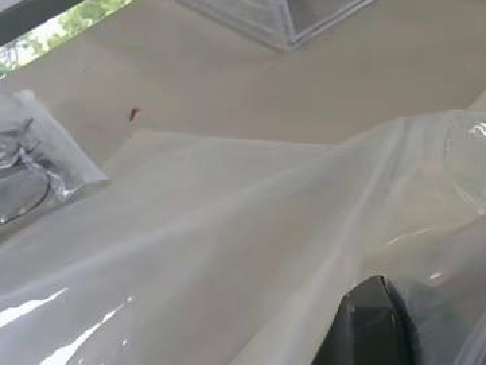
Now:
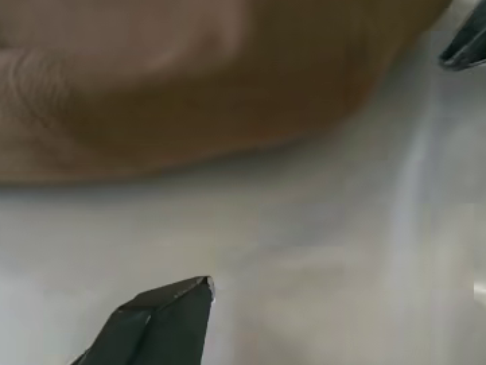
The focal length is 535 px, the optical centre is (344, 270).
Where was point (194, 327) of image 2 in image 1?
on the gripper
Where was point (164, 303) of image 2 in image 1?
on the gripper
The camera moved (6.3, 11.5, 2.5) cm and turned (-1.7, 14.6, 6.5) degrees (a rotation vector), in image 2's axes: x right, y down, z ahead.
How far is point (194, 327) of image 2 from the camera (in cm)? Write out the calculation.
In image 1: it moves with the camera, so can't triangulate
Depth by eye ≈ 9.2 cm
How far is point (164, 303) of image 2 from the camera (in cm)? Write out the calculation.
In image 1: it moves with the camera, so can't triangulate
Depth by eye ≈ 7.9 cm
